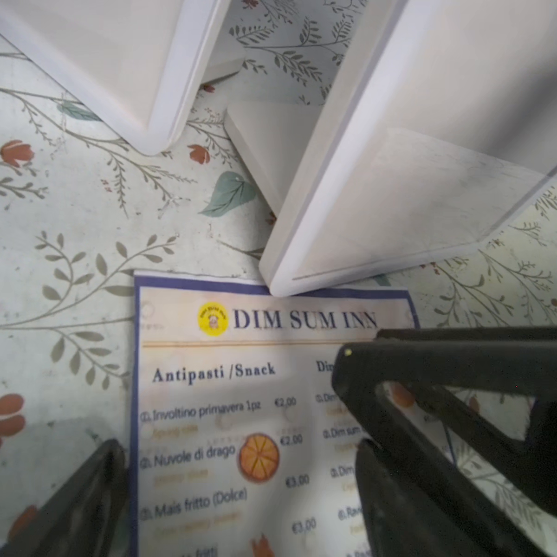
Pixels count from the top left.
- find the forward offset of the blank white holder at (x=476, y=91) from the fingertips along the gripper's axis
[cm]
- Roughly 4.3 cm
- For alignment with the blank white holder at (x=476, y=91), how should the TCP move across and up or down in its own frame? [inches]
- Right: 2.8 in / up: 3.6 in
